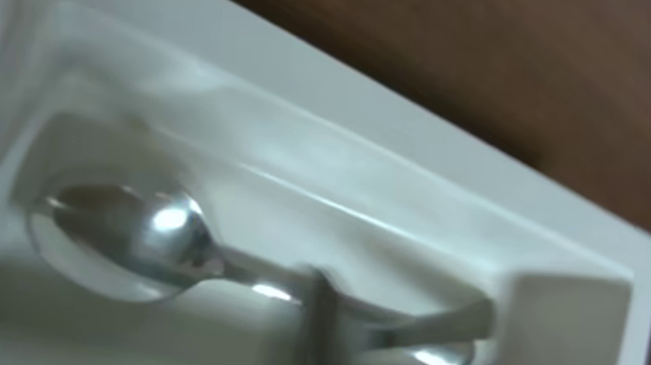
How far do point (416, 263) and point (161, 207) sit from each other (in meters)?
0.115

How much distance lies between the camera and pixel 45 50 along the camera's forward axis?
0.451 feet

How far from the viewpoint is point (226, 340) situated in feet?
0.637

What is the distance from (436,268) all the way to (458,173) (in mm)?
68

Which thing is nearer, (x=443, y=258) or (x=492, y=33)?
(x=443, y=258)

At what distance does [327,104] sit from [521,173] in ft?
0.276

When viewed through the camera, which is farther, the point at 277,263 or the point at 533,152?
the point at 533,152

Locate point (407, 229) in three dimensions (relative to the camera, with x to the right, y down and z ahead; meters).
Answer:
(0.034, 0.020, 0.230)

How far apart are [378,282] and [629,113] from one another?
206mm

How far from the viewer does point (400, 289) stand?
0.771ft

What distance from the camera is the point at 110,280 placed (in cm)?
16.6

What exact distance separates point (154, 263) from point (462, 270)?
142 millimetres

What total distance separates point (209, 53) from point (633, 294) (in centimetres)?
20.2

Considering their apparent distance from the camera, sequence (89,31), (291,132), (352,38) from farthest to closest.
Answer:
(352,38)
(291,132)
(89,31)

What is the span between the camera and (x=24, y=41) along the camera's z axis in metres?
0.130

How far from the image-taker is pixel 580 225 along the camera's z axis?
22.2cm

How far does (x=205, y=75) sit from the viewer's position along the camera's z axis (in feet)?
0.500

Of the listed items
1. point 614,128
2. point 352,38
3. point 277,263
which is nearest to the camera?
point 277,263

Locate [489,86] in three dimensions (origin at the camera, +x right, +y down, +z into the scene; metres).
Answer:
(0.080, -0.047, 0.277)

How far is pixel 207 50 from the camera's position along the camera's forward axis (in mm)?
149

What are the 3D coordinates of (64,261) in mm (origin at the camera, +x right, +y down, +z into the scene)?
(-78, 24, 161)

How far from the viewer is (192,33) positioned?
14.7cm
